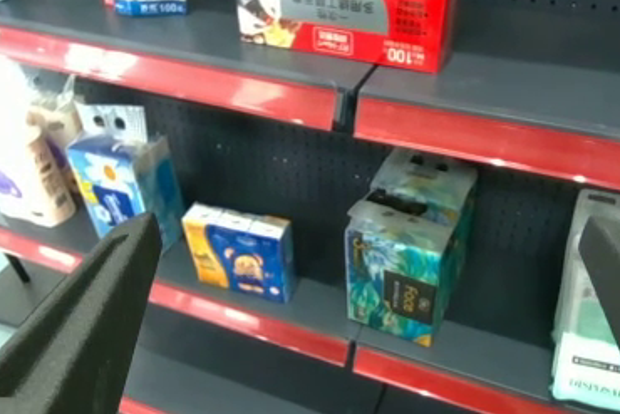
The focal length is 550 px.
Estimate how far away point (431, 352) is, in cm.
78.7
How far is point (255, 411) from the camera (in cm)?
110.2
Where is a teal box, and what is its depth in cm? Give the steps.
Pixel: (126, 178)
Opposite edges: (85, 203), (176, 179)
Apparent size = √((176 − 85)² + (203 − 179)²) = 94 px
Actual size ≈ 15.0 cm
Depth = focal length × actual size / apparent size = 550 × 15.0 / 94 = 87.8 cm
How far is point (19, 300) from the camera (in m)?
1.381
